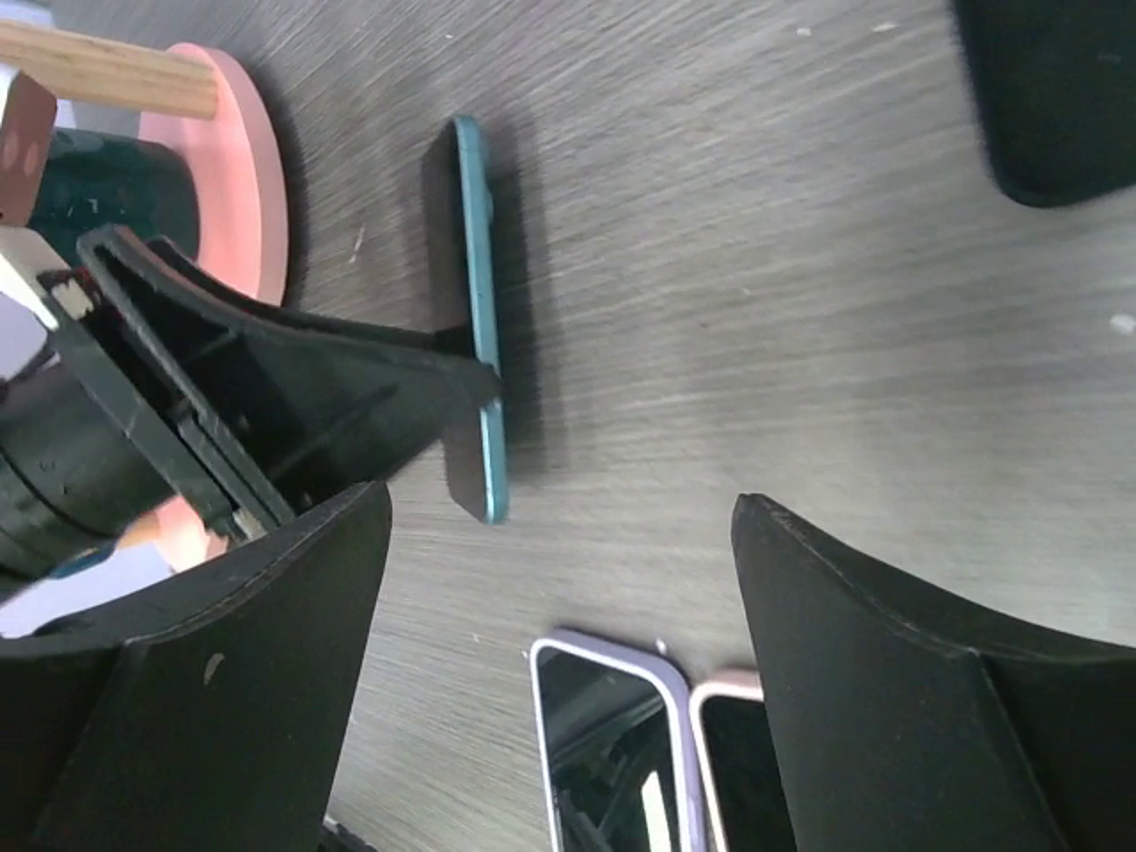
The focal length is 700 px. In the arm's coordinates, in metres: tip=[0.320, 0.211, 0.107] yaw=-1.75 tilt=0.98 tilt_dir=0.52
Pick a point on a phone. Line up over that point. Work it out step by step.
Phone: pixel (613, 732)
Spot straight below the gripper: (767, 446)
Error right in the image ≈ -0.054 m
Error up in the image ≈ -0.119 m
Image right, in the arm's axes = (cos(yaw), sin(yaw)) = (cos(-1.75), sin(-1.75)) = (-0.178, -0.984)
Image up, in the arm's axes = (-sin(yaw), cos(yaw)) = (0.984, -0.178)
Move = error right × image right + error up × image up = -0.054 × (-0.178, -0.984) + (-0.119) × (0.984, -0.178) = (-0.107, 0.074) m
New position = tip + move = (0.320, 0.211) + (-0.107, 0.074) = (0.213, 0.285) m
Distance to move = √((-0.107)² + 0.074²) = 0.130 m
Lined up to begin with (within 0.02 m)? 0.130 ≥ 0.02, so no
